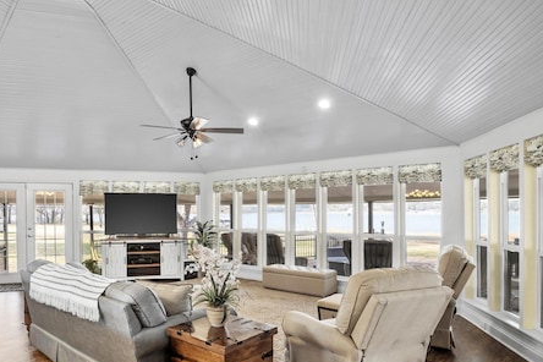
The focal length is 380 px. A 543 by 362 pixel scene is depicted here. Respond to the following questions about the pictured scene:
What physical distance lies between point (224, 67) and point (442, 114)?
9.04 ft

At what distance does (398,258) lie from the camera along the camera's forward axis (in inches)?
254

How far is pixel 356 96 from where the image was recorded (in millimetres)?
5038

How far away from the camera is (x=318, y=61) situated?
430 cm

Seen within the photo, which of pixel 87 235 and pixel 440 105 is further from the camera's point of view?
pixel 87 235

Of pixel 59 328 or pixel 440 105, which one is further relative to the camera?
pixel 440 105

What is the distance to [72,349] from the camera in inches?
122

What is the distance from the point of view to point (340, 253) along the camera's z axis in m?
7.16

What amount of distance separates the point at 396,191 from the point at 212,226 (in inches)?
150

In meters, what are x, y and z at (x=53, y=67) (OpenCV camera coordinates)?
(-3.05, -1.58, 5.05)

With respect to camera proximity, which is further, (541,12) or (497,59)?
(497,59)

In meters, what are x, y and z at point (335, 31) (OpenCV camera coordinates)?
(0.56, -1.34, 3.55)

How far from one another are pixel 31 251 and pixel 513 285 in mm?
8150

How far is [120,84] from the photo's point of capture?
569 centimetres

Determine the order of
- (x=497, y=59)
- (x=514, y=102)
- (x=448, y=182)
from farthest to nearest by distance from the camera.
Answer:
(x=448, y=182) → (x=514, y=102) → (x=497, y=59)

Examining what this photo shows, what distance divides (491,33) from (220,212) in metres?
6.60

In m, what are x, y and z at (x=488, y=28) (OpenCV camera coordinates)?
(1.58, -1.11, 3.04)

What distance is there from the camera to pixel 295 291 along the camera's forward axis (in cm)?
662

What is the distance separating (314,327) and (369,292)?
1.71 feet

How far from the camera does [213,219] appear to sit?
28.7ft

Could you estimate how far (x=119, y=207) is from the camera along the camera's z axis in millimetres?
7547

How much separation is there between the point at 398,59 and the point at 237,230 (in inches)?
214

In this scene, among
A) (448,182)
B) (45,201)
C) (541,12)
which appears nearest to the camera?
(541,12)
